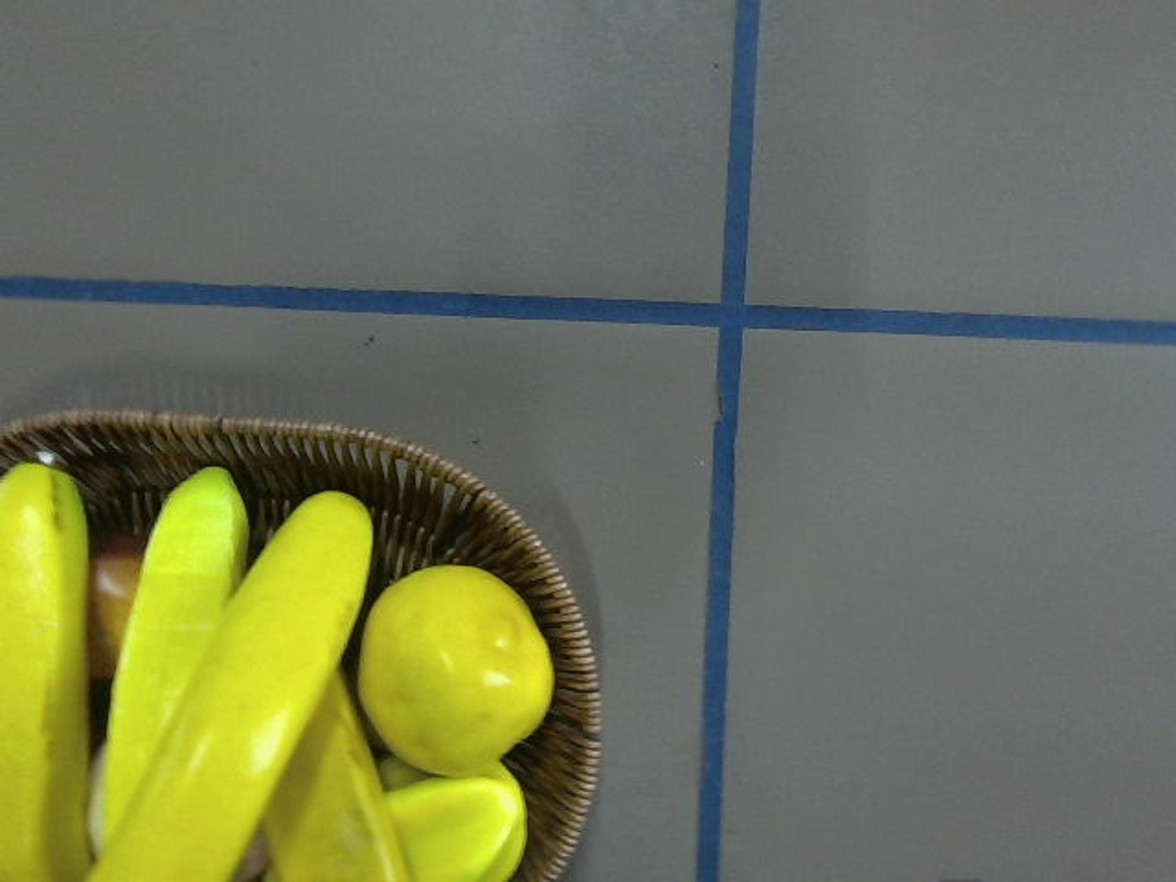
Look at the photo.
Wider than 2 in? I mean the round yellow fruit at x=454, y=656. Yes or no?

yes

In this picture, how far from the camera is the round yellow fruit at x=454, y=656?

about 11.8 in

